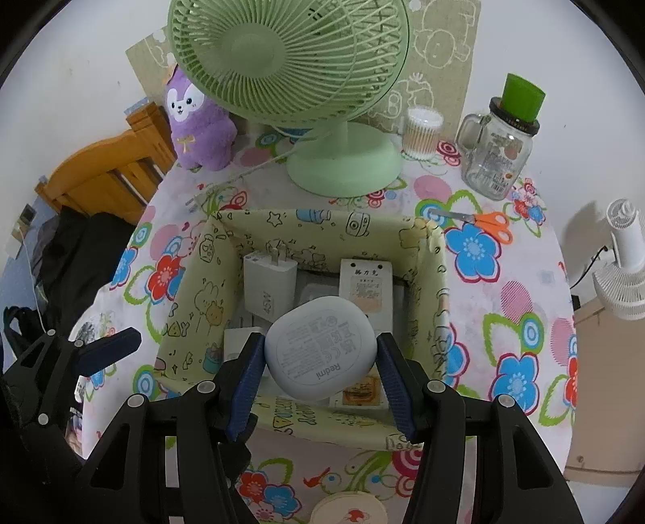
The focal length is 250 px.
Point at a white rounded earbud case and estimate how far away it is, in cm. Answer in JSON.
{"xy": [321, 349], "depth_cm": 10.6}
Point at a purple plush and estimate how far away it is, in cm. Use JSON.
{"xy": [202, 117], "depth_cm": 29.8}
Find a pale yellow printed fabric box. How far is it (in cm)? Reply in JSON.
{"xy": [194, 290], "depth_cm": 18.3}
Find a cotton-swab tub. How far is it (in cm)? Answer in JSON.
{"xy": [421, 133], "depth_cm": 29.6}
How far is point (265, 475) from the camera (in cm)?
18.5
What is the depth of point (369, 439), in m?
0.116
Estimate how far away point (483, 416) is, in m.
0.060
